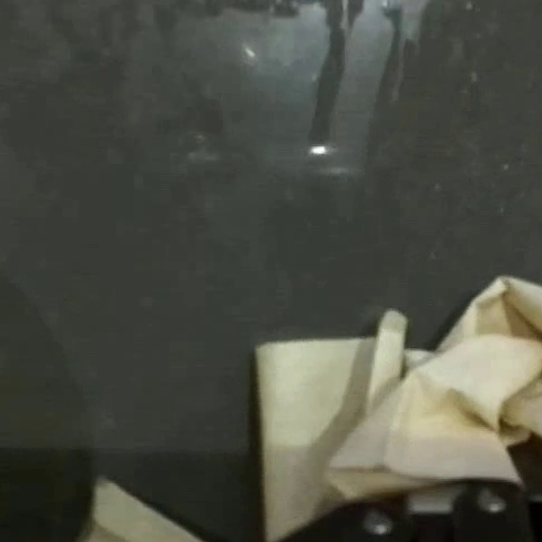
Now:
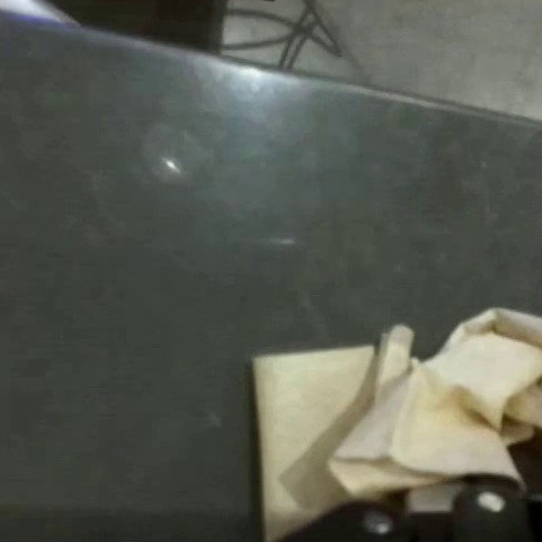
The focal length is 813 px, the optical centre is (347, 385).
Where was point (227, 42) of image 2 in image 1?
out of view
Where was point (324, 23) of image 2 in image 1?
out of view
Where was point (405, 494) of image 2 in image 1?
moved
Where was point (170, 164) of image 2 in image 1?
out of view
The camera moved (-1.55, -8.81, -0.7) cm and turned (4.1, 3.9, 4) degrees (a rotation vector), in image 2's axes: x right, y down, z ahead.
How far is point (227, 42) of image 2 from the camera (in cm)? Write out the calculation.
Match in image 1: out of view, so can't triangulate
Depth ≈ 93.8 cm
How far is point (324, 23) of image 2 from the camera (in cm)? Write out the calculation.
Match in image 1: out of view, so can't triangulate
Depth ≈ 96.8 cm
